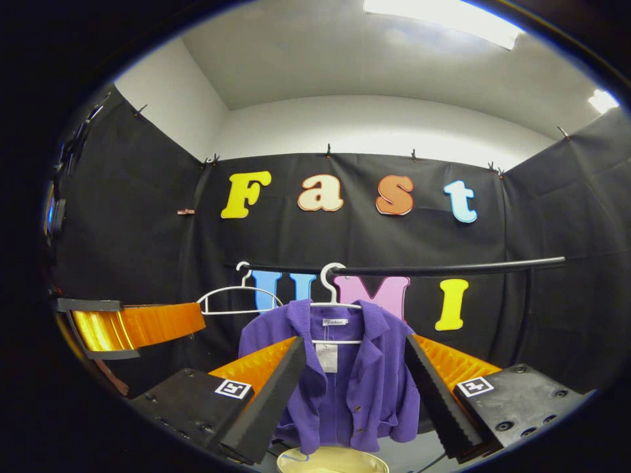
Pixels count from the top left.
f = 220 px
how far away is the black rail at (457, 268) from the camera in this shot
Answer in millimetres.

Its depth is about 262 millimetres.

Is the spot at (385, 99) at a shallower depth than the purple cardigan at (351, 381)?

no

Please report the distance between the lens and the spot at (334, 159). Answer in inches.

45.1 inches from the camera.

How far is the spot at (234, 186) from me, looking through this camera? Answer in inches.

45.9 inches or so.

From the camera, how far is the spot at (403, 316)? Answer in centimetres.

Its depth is about 80.3 centimetres.

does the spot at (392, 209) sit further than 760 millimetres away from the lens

yes

